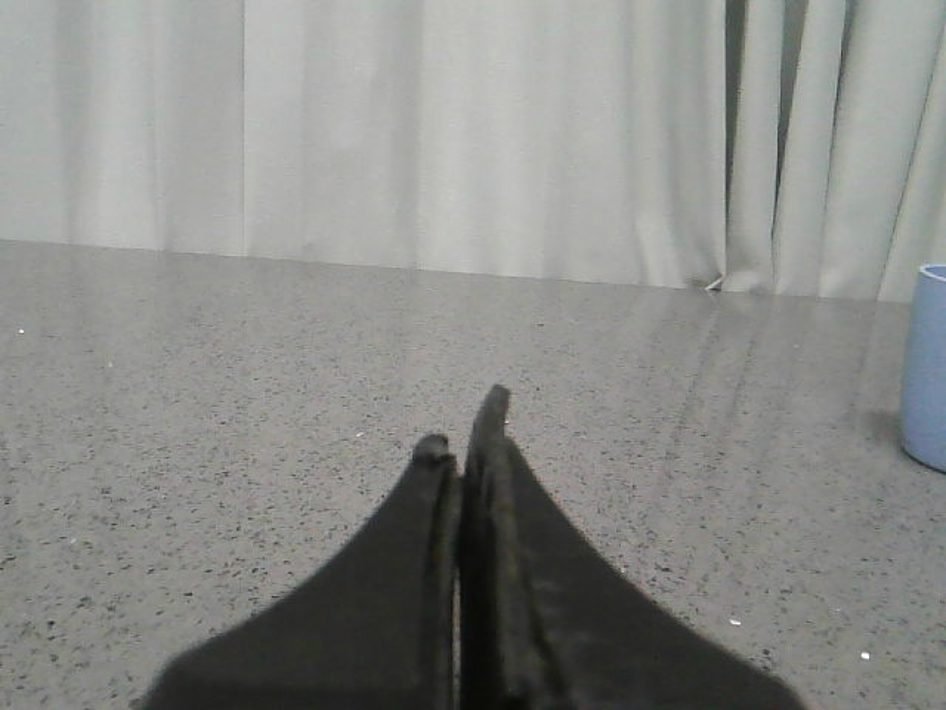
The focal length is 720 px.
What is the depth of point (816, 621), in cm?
27.0
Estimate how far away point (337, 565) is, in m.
0.078
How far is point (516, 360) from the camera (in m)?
0.533
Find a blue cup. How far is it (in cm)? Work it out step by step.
Location: (924, 363)
Opposite edges: (923, 266), (923, 462)
Apparent size = 462 - 266 = 196 px
Real size ~ 10.8 cm
Distance from the camera = focal length * real size / apparent size = 720 * 10.8 / 196 = 39.7 cm
